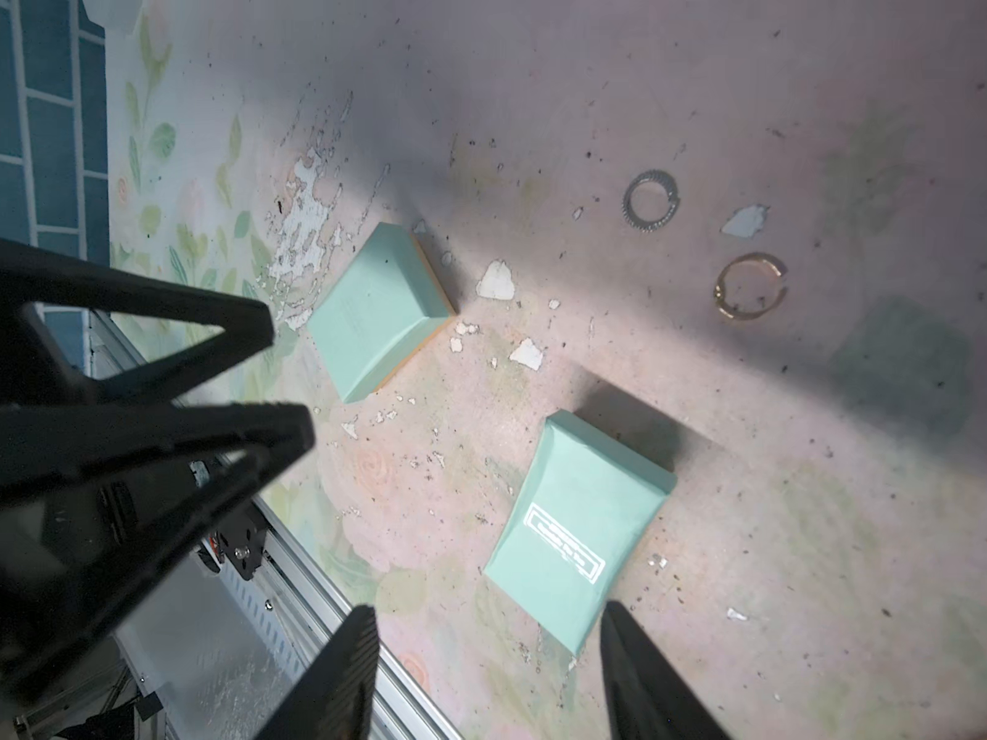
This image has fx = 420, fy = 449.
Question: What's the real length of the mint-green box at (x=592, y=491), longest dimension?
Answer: 8.1 centimetres

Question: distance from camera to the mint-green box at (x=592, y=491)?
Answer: 15.7 centimetres

